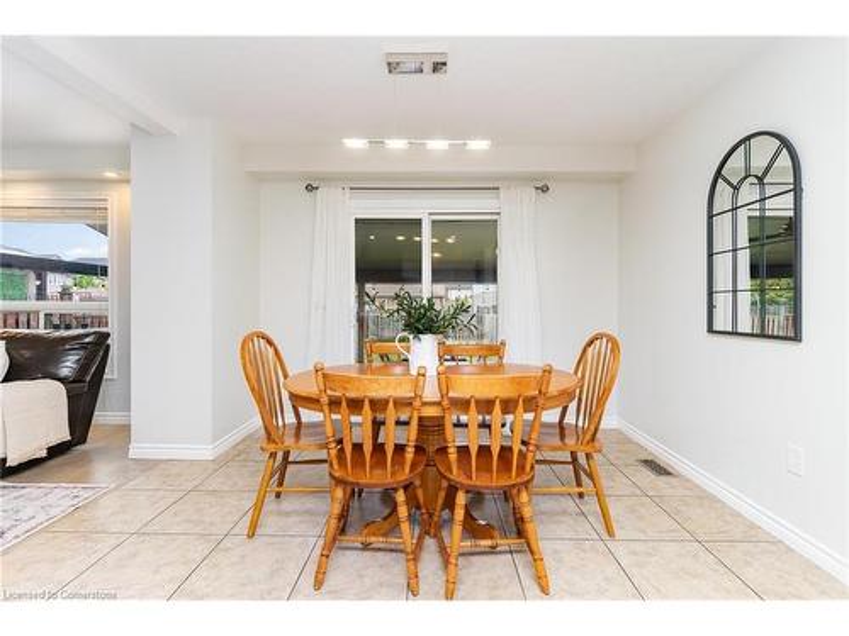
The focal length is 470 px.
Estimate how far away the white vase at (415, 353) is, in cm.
237.9
